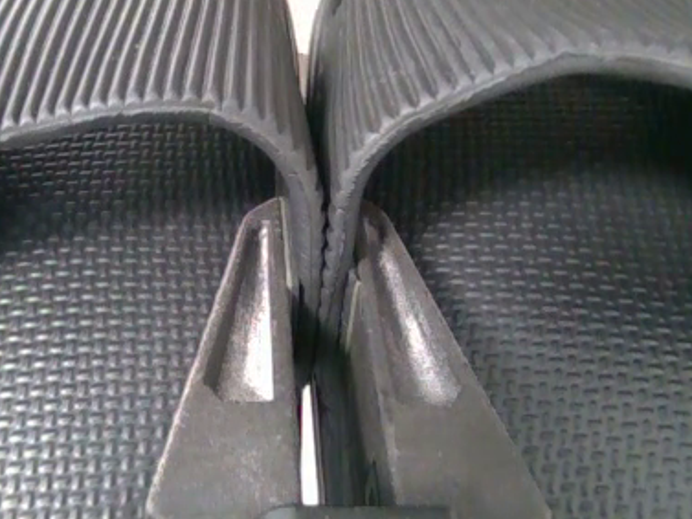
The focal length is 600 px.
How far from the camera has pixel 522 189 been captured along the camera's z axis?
0.154 meters

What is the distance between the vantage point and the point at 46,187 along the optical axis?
0.142m

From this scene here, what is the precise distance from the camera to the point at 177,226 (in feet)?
0.462

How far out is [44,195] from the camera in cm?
14.1

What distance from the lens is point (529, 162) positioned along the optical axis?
0.158 meters

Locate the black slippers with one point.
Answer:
[55, 160]

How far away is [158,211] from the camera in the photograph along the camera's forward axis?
0.142 meters

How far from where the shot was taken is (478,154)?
0.155m

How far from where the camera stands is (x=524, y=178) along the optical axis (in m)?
0.156
